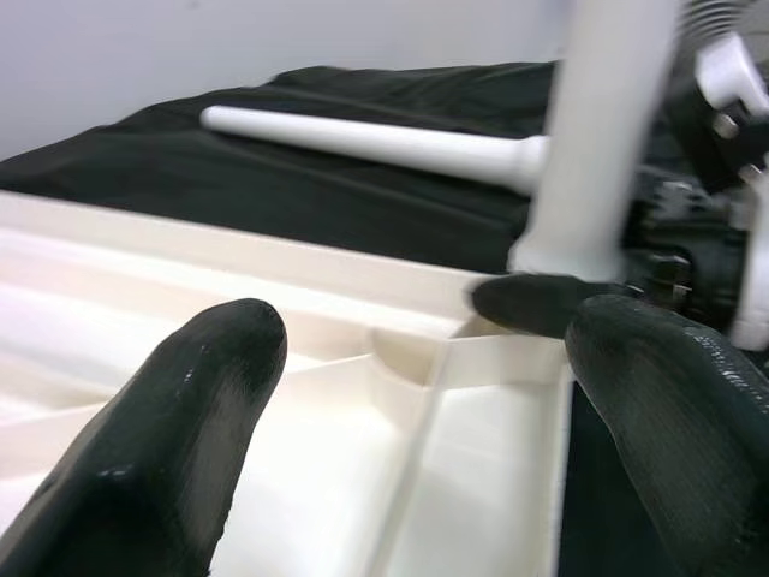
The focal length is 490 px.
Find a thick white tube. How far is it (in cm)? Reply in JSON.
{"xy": [607, 90], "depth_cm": 20.5}
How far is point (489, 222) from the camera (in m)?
0.393
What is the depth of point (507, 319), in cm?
23.5
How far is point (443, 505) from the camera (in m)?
0.180
